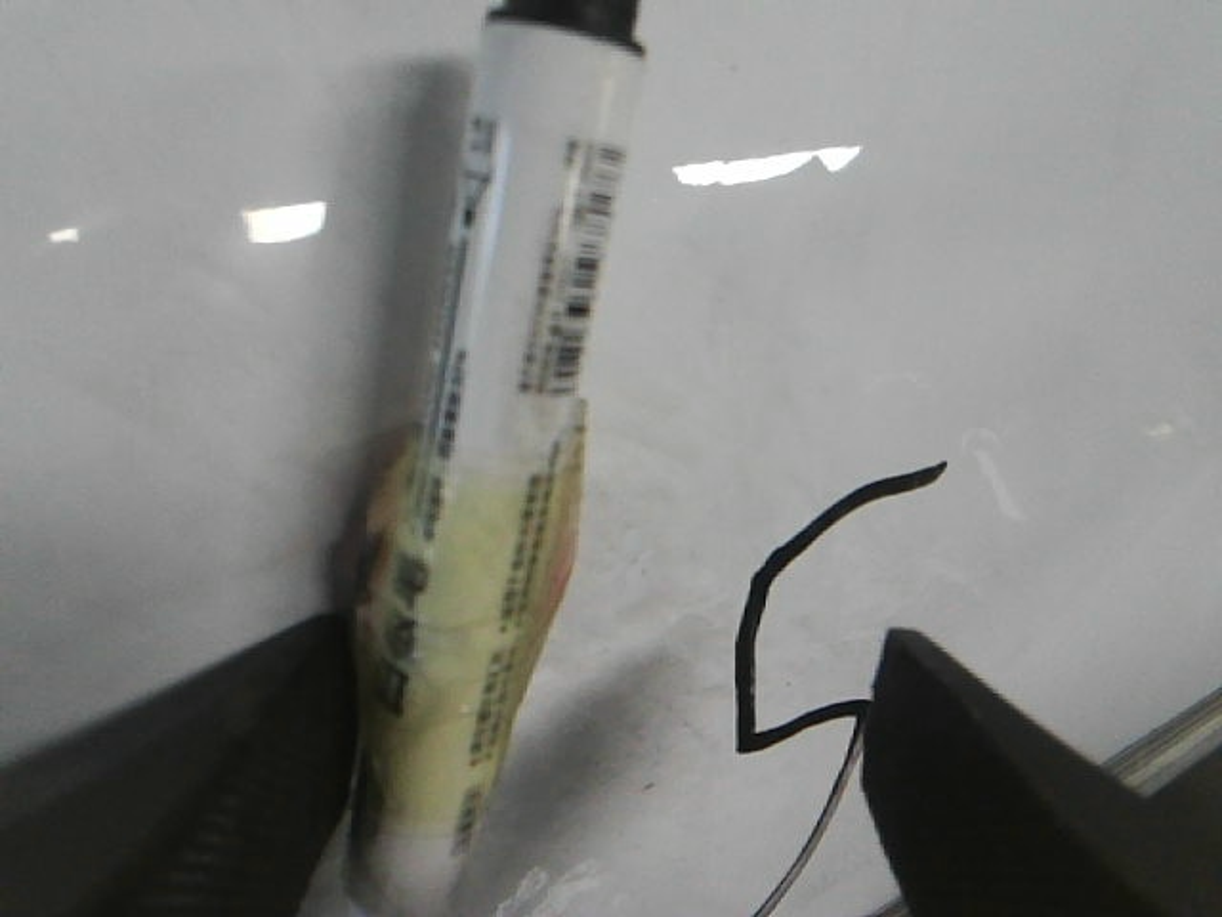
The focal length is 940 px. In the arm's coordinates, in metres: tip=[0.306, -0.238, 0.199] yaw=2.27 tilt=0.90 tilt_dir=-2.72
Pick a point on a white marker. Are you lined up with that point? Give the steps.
White marker: at (535, 285)
Spot straight below the gripper: (563, 714)
Gap right in the image ≈ -0.025 m
Gap up in the image ≈ 0.023 m
Image right, in the arm's axes = (cos(yaw), sin(yaw)) = (cos(2.27), sin(2.27)) = (-0.644, 0.765)
Image up, in the arm's axes = (-sin(yaw), cos(yaw)) = (-0.765, -0.644)
Move = gap right * image right + gap up * image up = -0.025 * (-0.644, 0.765) + 0.023 * (-0.765, -0.644) = (-0.001, -0.034) m
New position = tip + move = (0.306, -0.238) + (-0.001, -0.034) = (0.305, -0.272) m
Length of the move = sqrt((-0.001)^2 + (-0.034)^2) = 0.034 m
Lined up (within 0.02 m)? 0.034 >= 0.02, so no
